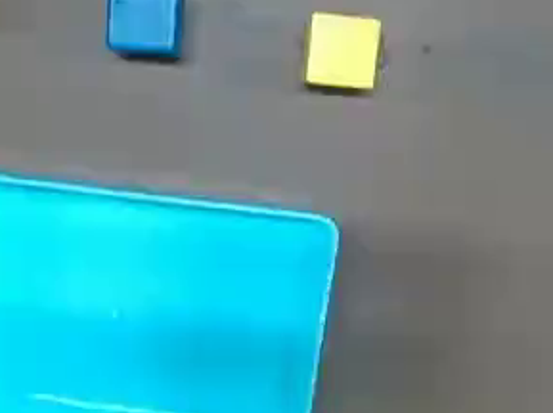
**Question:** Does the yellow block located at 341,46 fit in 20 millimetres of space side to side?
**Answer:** no

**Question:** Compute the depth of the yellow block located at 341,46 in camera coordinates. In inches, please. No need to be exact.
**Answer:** It's 21 inches away.

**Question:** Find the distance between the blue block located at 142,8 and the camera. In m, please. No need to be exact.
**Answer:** Its depth is about 0.52 metres.

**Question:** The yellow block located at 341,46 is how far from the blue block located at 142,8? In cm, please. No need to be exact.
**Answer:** Best guess: 14 centimetres.

